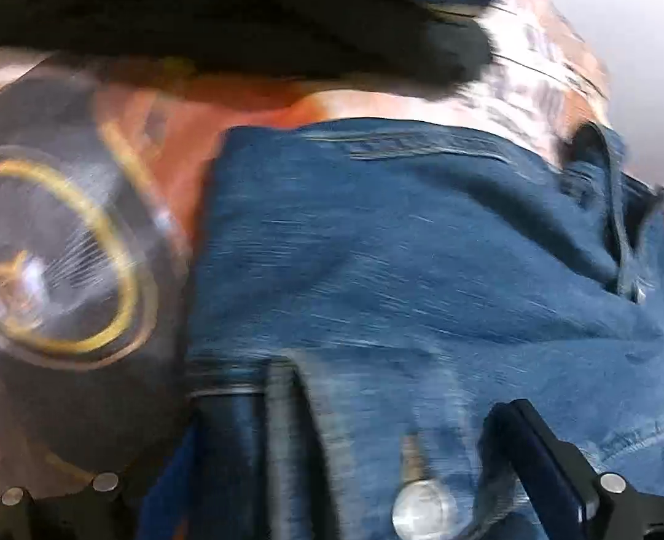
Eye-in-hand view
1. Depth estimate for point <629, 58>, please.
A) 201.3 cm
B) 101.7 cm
B
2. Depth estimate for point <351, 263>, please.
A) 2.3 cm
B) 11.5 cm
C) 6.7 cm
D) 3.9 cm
B
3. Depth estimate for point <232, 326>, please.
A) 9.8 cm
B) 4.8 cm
A
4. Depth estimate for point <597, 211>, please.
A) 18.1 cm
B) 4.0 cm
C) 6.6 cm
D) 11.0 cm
A
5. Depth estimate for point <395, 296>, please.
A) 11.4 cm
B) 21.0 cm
A
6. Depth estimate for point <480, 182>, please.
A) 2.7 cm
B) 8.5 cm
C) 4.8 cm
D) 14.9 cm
D
